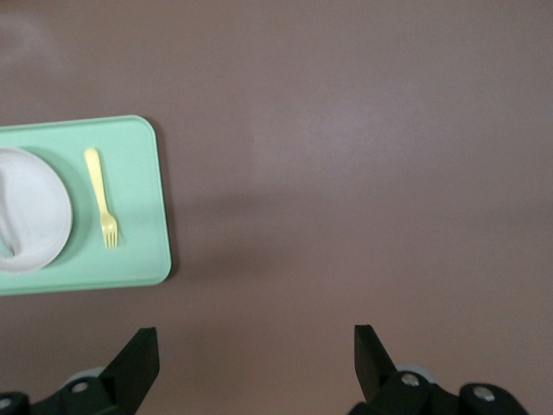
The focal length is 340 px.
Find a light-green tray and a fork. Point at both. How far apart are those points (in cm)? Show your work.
Light-green tray: pixel (125, 143), depth: about 51.6 cm
Fork: pixel (108, 222), depth: about 53.1 cm
Difference across the image: about 12.9 cm
Depth difference = 53.1 - 51.6 = 1.5 cm
Total distance = sqrt(difference across the image^2 + depth difference^2) = sqrt(12.9^2 + 1.5^2) = 13.0 cm
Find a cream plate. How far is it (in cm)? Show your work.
Position in the image: (35, 203)
Edge pixels: (36, 156), (36, 269)
Size in pixels = 269 - 156 = 113 px
True size: about 18.2 cm
Distance from the camera = focal length * true size / size in pixels = 340 * 18.2 / 113 = 54.8 cm
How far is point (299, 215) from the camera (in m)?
0.523
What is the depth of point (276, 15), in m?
0.486
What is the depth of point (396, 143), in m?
0.504
